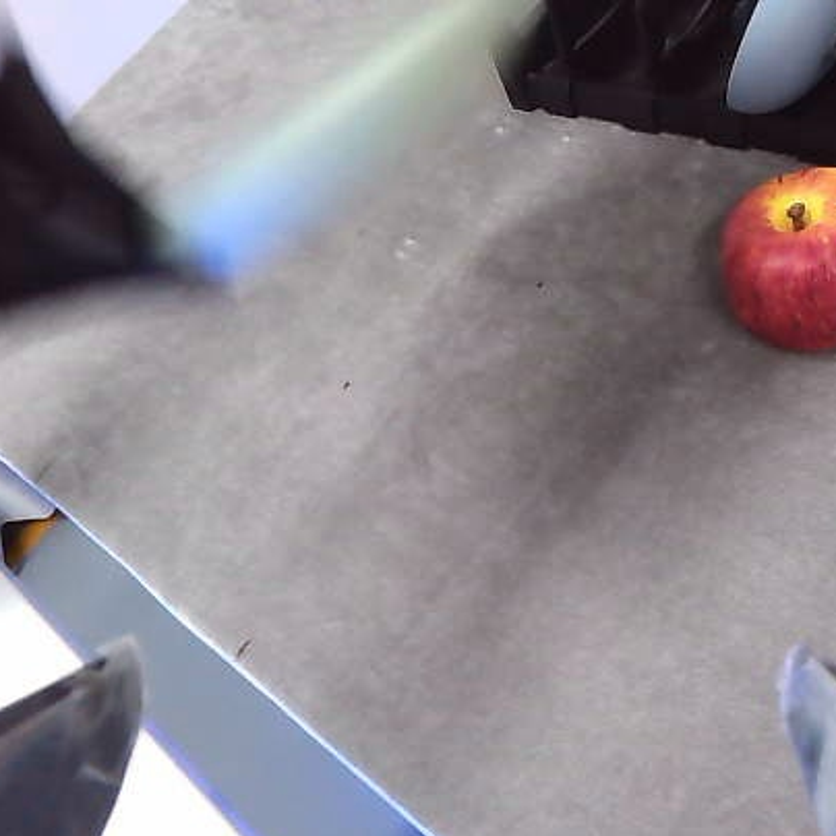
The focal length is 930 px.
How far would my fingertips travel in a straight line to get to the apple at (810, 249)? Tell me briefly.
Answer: The apple at (810, 249) lies roughly 30.1 cm from the fingertips.
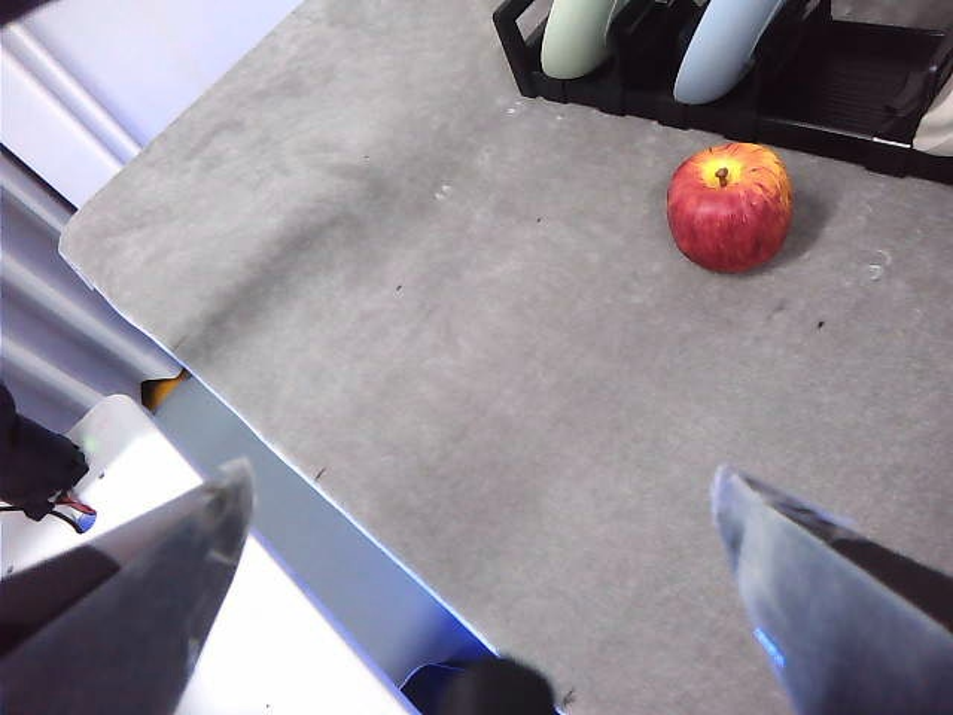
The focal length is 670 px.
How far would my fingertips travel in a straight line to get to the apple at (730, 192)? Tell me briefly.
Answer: The apple at (730, 192) lies roughly 30.7 cm from the fingertips.
